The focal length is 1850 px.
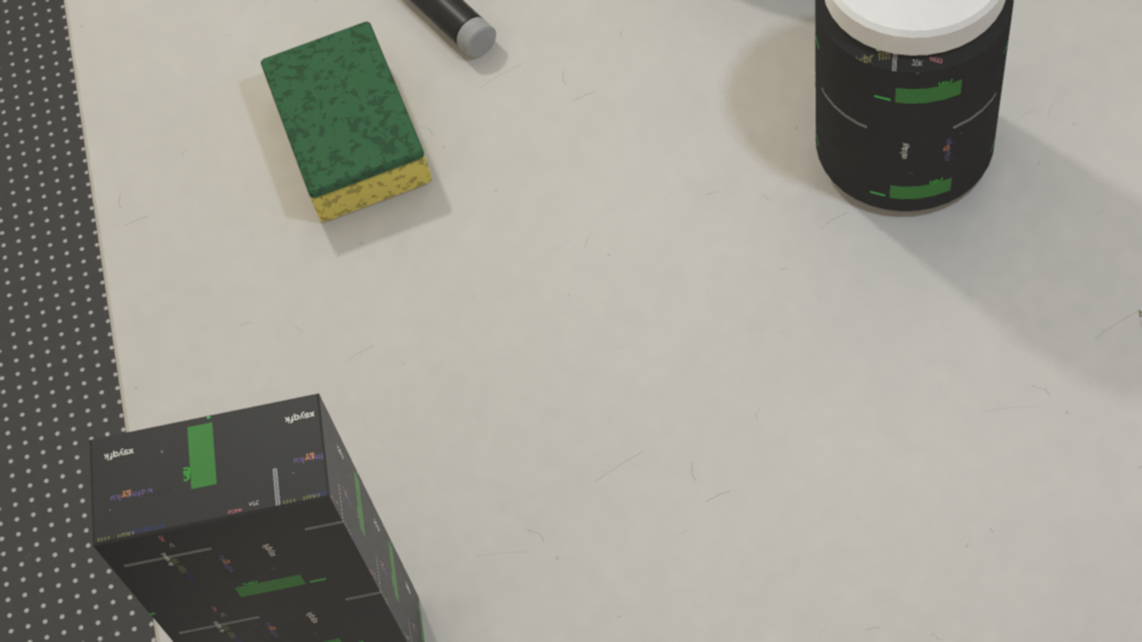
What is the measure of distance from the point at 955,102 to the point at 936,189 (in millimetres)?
62

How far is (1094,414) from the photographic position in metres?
0.78

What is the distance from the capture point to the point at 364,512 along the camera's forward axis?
2.182 ft

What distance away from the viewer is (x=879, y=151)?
79.9 cm

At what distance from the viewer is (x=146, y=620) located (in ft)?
5.16

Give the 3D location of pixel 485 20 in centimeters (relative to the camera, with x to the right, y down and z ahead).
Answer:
(-4.2, -14.8, 90.9)

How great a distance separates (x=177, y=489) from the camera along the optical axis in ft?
1.98

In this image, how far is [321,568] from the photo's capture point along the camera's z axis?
2.100 feet

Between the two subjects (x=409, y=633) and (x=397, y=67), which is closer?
(x=409, y=633)

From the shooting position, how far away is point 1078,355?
2.603 ft

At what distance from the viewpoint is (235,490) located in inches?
23.66

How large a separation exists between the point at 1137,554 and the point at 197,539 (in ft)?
1.24

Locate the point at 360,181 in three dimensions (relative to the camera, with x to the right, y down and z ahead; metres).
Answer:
(-0.098, -0.065, 0.860)

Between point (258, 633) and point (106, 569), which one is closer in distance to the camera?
point (258, 633)

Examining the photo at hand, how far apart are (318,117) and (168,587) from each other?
1.005ft

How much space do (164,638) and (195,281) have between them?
0.18m

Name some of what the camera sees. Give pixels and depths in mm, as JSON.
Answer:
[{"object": "box", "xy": [250, 530], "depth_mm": 606}]

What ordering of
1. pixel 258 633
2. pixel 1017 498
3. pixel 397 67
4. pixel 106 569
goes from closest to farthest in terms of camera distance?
pixel 258 633 < pixel 1017 498 < pixel 397 67 < pixel 106 569
